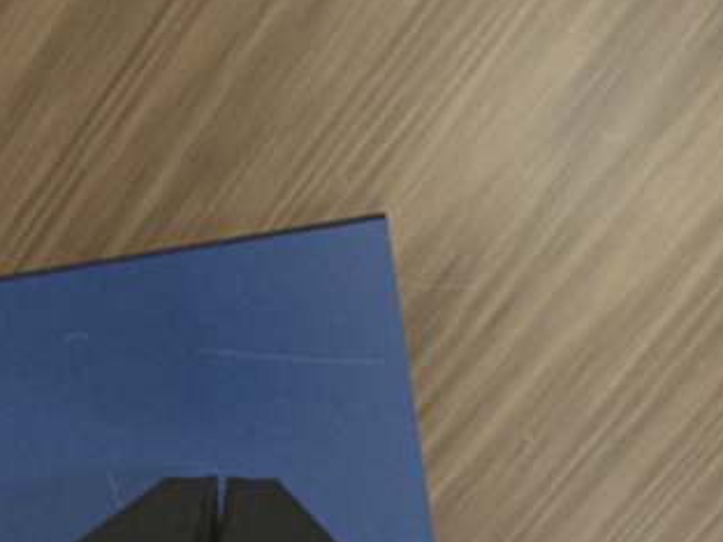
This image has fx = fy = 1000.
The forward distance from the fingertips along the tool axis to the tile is 0.8 inches.
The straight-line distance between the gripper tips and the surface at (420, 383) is 1.6 inches.
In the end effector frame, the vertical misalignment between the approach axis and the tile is 0.4 inches up.
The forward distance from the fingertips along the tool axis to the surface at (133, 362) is 0.7 inches.
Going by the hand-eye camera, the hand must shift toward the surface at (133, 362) up.
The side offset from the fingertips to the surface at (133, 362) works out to 0.6 inches left.
